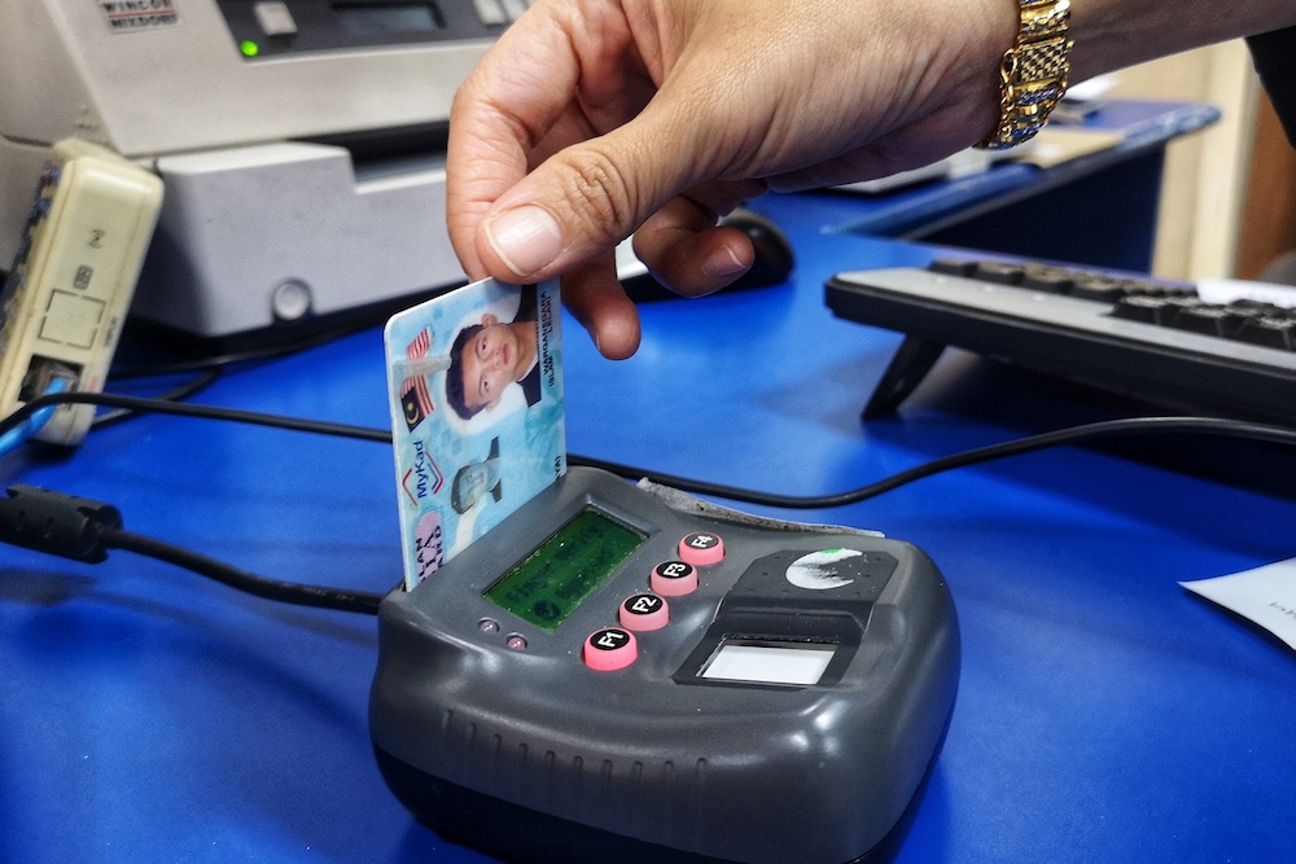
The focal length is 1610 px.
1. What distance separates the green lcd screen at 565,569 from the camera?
0.370 metres
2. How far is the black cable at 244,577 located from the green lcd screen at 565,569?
0.093 metres
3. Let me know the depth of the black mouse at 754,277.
0.686 metres
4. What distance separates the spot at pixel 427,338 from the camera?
0.352 metres
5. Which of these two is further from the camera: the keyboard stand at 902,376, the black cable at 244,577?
the keyboard stand
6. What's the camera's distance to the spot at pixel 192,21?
0.567 metres
